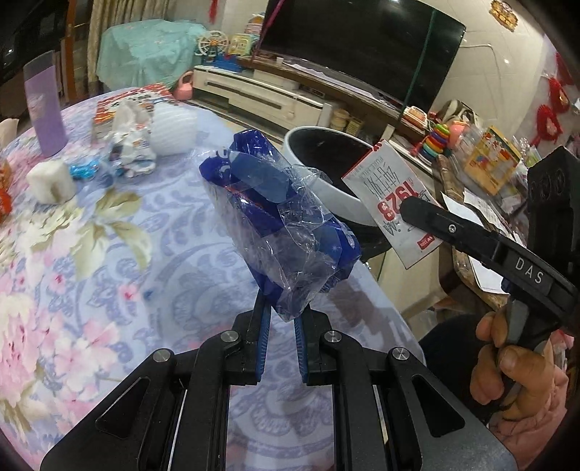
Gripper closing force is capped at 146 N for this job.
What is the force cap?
146 N
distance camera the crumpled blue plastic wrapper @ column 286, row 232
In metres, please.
About 0.096 m.
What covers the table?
A pale bluish-purple cloth with a floral pattern covers it.
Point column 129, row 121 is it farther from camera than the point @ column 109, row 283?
yep
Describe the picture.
Black gripper jaws hold a crumpled blue and clear plastic wrapper over a flowered table, while another gripper at the right, with a hand by it, holds a small red and white box near a bin.
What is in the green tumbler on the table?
The tumbler is purple, not green.
